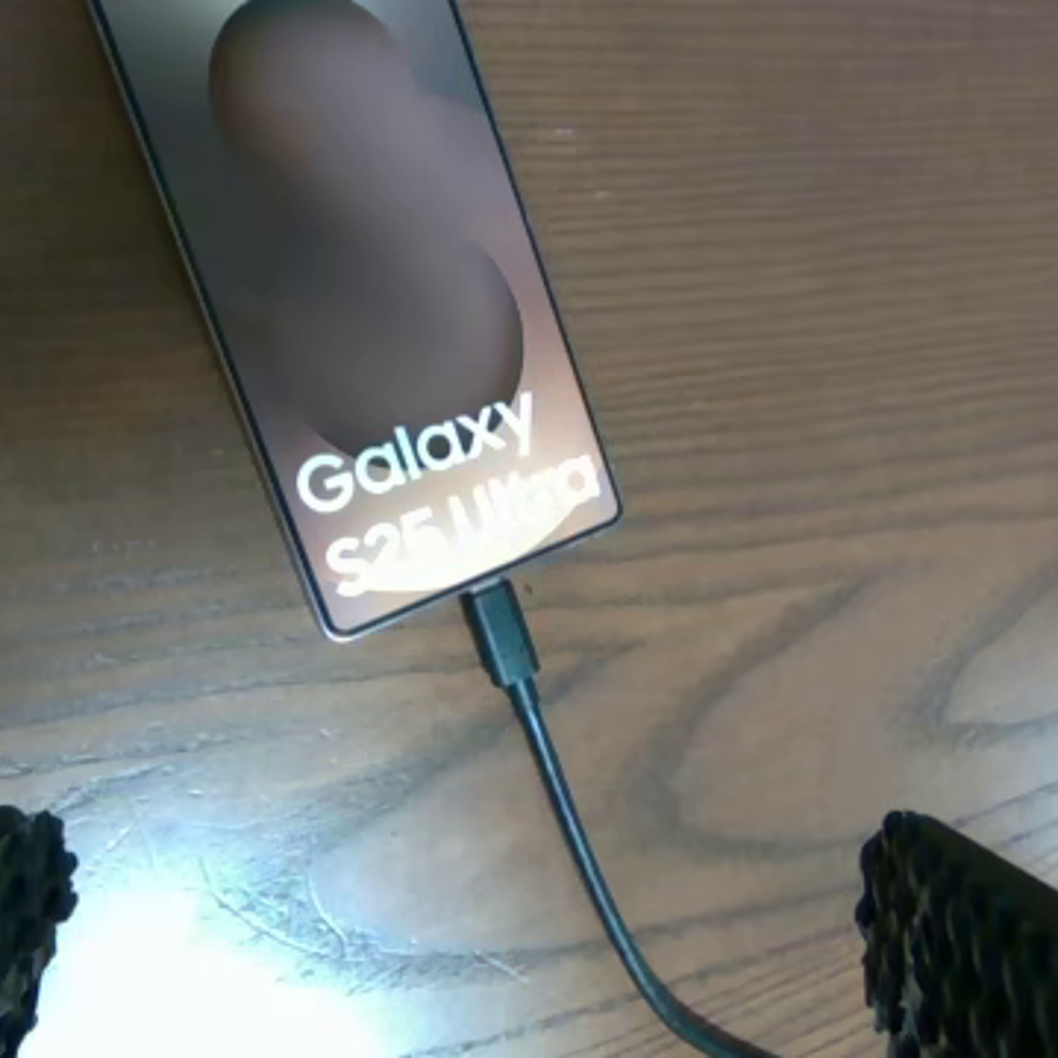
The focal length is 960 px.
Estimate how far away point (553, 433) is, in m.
0.222
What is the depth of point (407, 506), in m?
0.209
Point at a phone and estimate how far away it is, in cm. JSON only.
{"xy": [304, 101], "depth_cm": 20.1}
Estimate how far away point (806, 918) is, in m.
0.262
